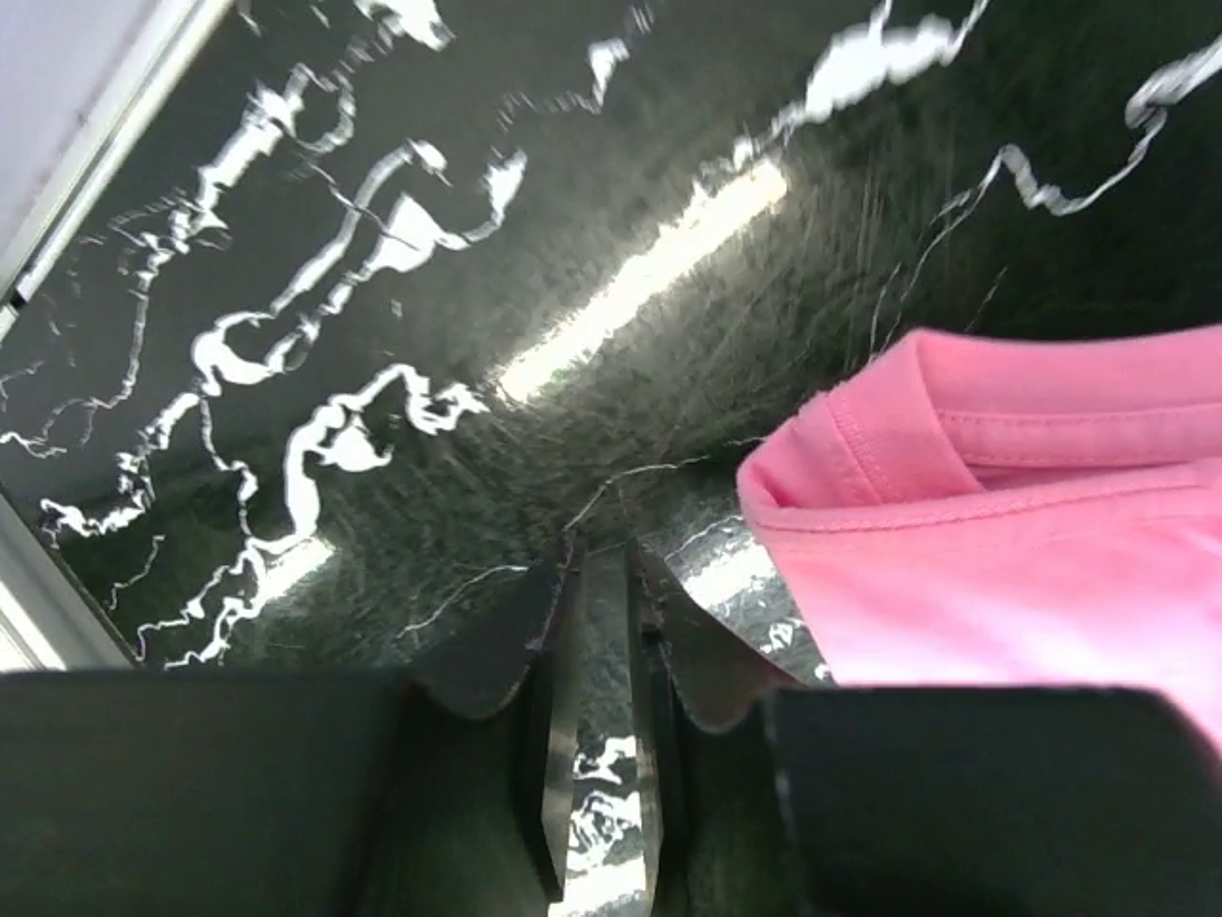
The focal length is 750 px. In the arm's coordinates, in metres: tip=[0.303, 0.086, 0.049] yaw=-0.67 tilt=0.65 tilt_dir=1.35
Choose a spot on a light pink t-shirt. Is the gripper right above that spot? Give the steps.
Light pink t-shirt: at (986, 511)
Going straight down, the gripper lands at: (651, 504)
Error right in the picture ≈ 0.071 m
Error up in the picture ≈ 0.012 m
Picture right, in the arm's axes = (cos(yaw), sin(yaw)) = (cos(-0.67), sin(-0.67)) = (0.784, -0.621)
Picture up, in the arm's axes = (-sin(yaw), cos(yaw)) = (0.621, 0.784)
Move = error right * picture right + error up * picture up = 0.071 * (0.784, -0.621) + 0.012 * (0.621, 0.784) = (0.063, -0.035) m
Goal = tip + move = (0.303, 0.086) + (0.063, -0.035) = (0.366, 0.051) m
Distance to move = sqrt(0.063^2 + (-0.035)^2) = 0.072 m
Lined up (within 0.02 m)? 0.072 >= 0.02, so no
